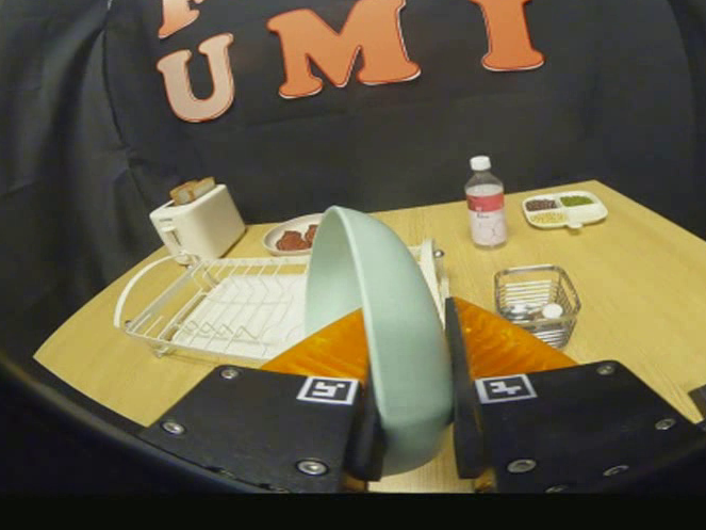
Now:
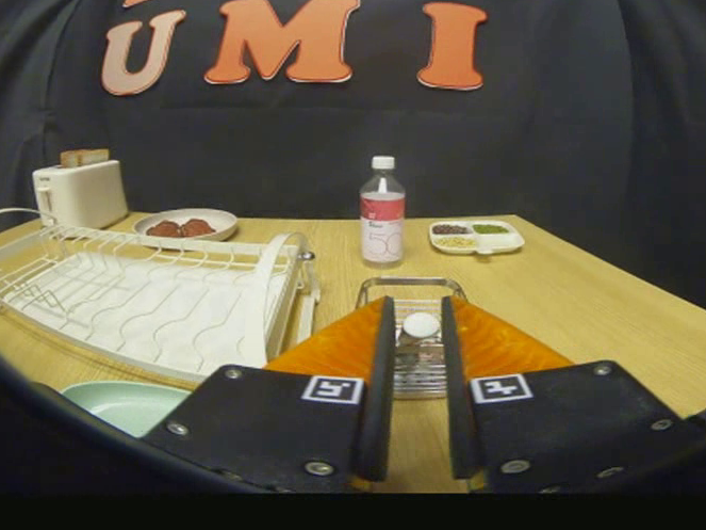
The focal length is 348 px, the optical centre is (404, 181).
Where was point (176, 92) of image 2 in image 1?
[254, 110]
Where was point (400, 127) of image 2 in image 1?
[478, 113]
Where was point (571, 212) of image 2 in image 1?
[645, 171]
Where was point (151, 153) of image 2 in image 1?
[250, 169]
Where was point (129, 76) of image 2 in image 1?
[200, 102]
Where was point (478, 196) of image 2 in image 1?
[562, 170]
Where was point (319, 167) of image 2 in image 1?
[411, 161]
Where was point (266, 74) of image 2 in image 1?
[339, 81]
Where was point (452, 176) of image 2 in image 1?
[533, 151]
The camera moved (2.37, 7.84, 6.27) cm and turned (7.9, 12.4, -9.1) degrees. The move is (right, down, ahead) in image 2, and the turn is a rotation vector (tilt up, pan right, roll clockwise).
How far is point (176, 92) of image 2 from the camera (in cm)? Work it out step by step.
Match in image 1: (254, 110)
Lens distortion: too large to triangulate
Depth by eye ~ 64.5 cm
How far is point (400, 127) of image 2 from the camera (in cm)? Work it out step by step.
Match in image 1: (478, 113)
Lens distortion: too large to triangulate
Depth by eye ~ 73.9 cm
